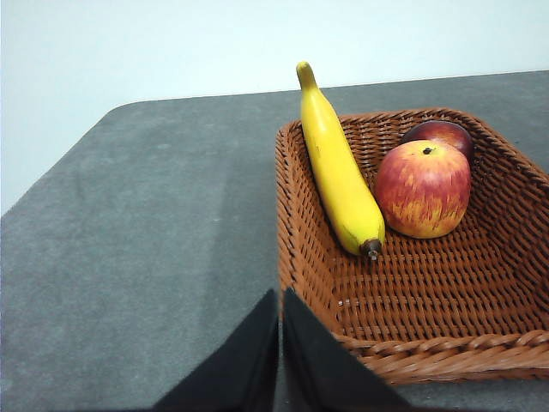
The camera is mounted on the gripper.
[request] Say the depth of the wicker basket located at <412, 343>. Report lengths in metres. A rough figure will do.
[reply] 0.18 m
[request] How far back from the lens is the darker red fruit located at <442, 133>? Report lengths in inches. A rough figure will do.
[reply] 13 in
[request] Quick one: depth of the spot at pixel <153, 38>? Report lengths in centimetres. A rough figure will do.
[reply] 64 cm
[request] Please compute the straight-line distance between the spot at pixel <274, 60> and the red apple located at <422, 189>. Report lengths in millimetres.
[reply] 472 mm
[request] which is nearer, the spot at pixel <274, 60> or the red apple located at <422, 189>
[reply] The red apple located at <422, 189>
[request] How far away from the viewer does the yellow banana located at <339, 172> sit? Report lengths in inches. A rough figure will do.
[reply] 12 in
